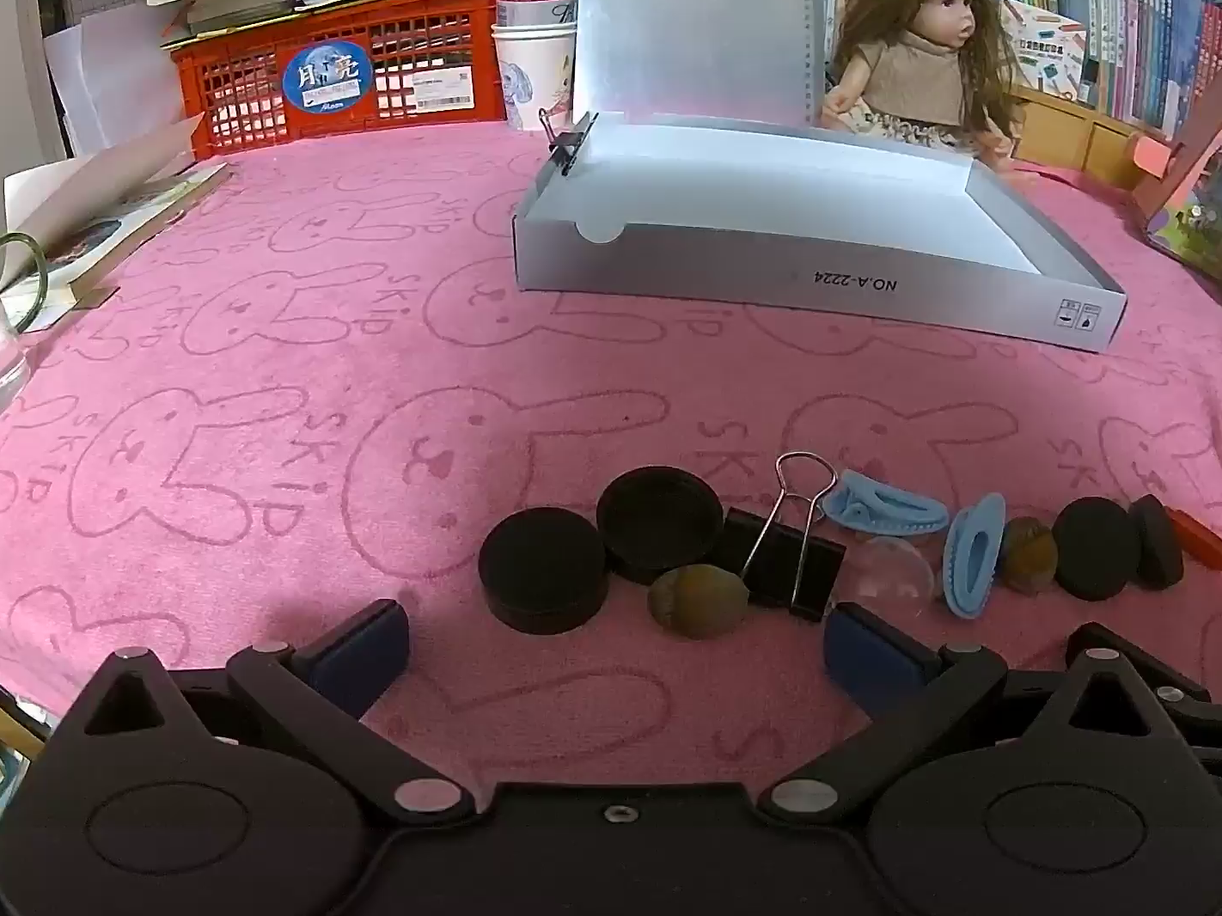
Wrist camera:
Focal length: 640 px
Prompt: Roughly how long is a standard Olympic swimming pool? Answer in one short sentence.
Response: An Olympic swimming pool is 50 metres long.

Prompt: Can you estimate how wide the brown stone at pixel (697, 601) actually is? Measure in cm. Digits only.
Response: 2.5

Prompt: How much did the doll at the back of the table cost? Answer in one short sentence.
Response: I can't tell the doll's price from the photo.

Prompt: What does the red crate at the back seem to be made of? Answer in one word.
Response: Plastic

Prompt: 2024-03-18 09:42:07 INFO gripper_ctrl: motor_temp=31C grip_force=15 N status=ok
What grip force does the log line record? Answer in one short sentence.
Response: The recorded grip force is 15 N.

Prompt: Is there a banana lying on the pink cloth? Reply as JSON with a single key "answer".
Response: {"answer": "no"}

